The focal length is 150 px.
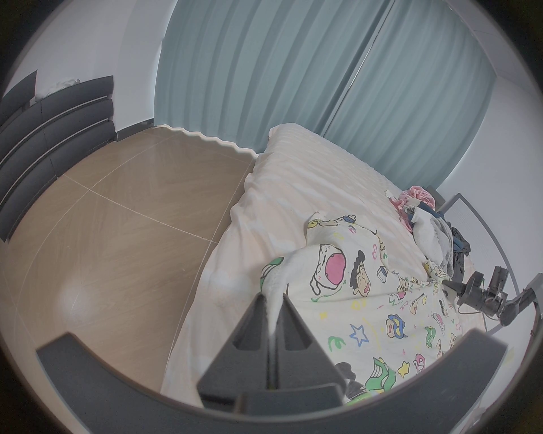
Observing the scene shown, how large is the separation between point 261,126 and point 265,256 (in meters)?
1.32

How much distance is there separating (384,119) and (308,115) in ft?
2.23

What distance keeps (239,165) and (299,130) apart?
1.832ft

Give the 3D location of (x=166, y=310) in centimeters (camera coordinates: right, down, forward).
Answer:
(-33.8, 30.2, 35.9)

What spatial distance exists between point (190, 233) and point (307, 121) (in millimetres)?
1196

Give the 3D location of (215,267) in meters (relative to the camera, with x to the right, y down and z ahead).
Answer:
(-0.061, 0.056, 0.151)

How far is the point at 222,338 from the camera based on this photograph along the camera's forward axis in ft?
0.30

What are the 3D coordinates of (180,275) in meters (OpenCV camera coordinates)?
(-0.326, 0.211, 0.456)

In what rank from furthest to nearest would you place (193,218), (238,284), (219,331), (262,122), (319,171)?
(262,122) → (193,218) → (319,171) → (238,284) → (219,331)

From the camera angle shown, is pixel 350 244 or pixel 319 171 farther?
pixel 319 171

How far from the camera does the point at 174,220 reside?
587 millimetres

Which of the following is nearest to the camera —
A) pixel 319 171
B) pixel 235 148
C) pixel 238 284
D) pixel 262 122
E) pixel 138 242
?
pixel 238 284

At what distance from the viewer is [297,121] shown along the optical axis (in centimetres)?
109.2

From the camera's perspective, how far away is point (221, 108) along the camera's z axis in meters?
1.08

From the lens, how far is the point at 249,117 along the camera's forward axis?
1.12 m

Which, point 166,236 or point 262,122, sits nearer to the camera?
point 166,236

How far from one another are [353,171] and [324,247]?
576 mm

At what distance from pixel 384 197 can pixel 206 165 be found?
1067 millimetres

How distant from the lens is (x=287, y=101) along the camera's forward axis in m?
0.99

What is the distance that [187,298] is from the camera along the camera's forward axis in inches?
16.37

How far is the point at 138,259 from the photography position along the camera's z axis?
0.42 metres

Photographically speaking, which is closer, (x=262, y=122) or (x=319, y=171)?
(x=319, y=171)

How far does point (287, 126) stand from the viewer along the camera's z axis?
0.77 meters
